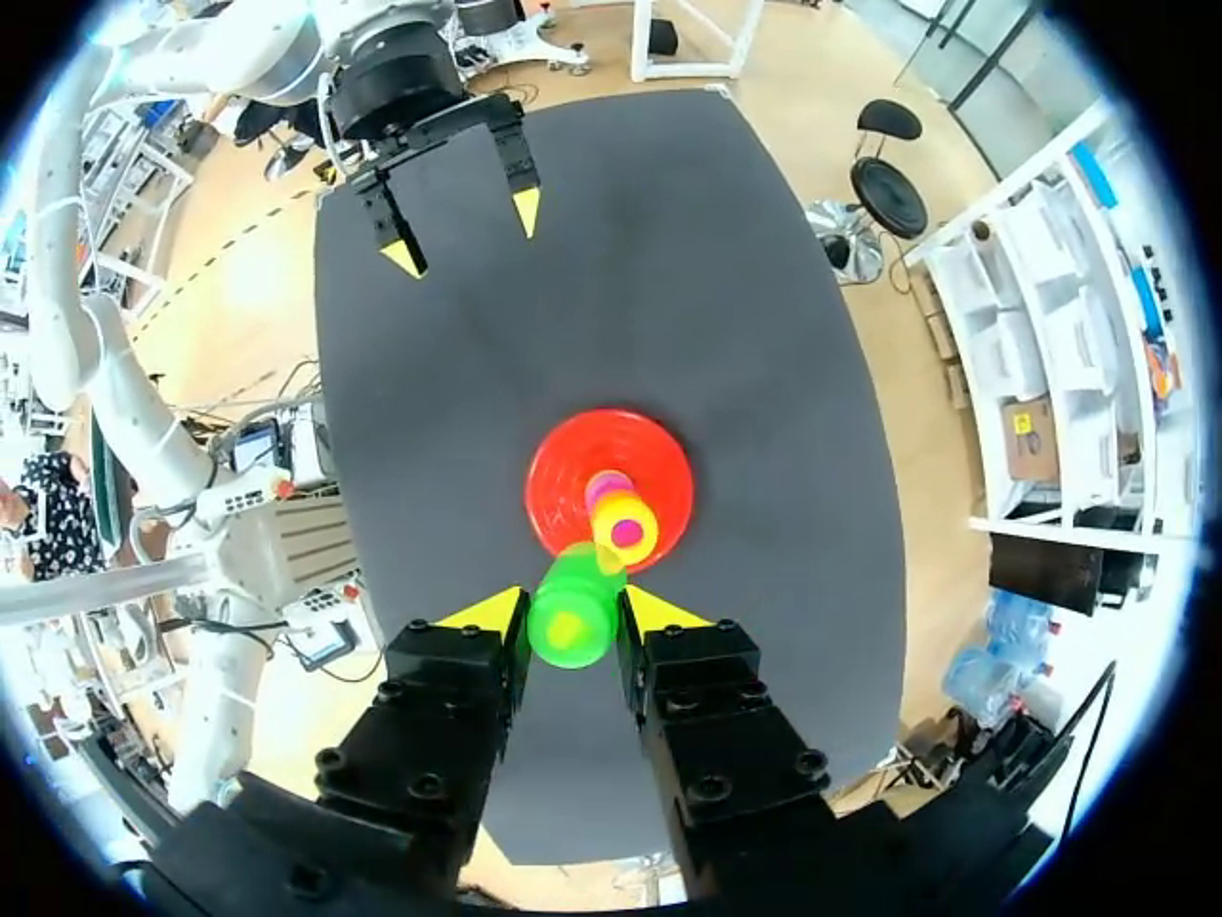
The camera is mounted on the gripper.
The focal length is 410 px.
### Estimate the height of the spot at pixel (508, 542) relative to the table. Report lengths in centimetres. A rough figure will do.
0

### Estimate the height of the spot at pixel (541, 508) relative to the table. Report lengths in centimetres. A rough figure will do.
2

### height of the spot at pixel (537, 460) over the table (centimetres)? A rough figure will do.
2

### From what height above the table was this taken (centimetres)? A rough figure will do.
42

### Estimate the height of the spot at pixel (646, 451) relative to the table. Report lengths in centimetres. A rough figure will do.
2

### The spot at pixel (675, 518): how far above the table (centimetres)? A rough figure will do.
2

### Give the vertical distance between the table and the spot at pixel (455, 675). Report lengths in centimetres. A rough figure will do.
35

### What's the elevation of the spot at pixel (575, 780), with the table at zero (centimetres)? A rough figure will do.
0

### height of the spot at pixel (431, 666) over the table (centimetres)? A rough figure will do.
35

